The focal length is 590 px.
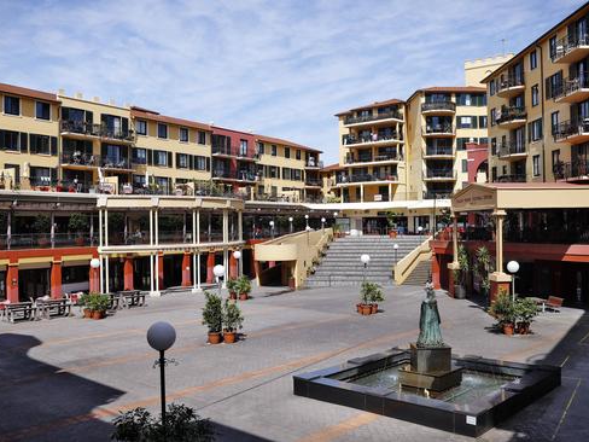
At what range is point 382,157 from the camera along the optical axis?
73.0 metres

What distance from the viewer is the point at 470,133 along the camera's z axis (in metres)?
68.7

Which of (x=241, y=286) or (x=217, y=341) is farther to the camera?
(x=241, y=286)

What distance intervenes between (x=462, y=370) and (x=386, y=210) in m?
50.8

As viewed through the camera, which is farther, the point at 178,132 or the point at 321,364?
the point at 178,132

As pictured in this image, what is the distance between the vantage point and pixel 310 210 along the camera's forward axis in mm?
65039

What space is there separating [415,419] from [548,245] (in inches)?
770

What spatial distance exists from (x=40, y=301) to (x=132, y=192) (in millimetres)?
14672

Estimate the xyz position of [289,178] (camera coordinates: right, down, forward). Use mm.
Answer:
(-689, -5504, 76030)

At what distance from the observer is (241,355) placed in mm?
20636

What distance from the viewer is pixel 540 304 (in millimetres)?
28341

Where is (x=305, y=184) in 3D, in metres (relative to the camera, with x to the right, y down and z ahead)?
(1.56, -4.97, 79.86)

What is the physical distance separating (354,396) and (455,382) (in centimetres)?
301

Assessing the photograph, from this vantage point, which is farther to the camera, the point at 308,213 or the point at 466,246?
the point at 308,213

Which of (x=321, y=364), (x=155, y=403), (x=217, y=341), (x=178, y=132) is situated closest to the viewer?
(x=155, y=403)

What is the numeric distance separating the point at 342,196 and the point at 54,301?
1976 inches

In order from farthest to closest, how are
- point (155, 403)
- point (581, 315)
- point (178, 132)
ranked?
point (178, 132) > point (581, 315) > point (155, 403)

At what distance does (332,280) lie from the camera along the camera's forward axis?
45.9 m

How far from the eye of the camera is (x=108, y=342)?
77.0ft

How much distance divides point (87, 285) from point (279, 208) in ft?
69.2

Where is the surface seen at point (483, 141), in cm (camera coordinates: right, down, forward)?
(2215, -927, 6894)

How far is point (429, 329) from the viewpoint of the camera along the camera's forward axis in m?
15.3

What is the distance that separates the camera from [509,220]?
42316 mm
